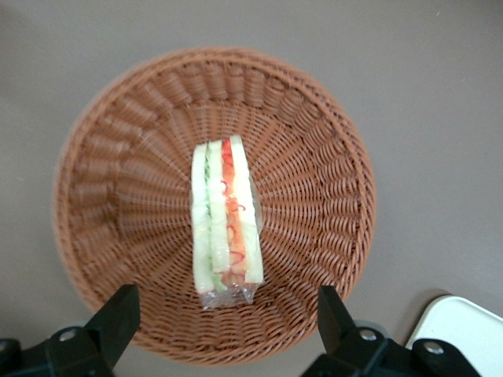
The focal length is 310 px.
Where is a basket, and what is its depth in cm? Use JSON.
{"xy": [122, 231], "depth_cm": 31.6}
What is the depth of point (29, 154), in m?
0.314
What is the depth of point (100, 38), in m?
0.314
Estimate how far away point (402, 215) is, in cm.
34.9
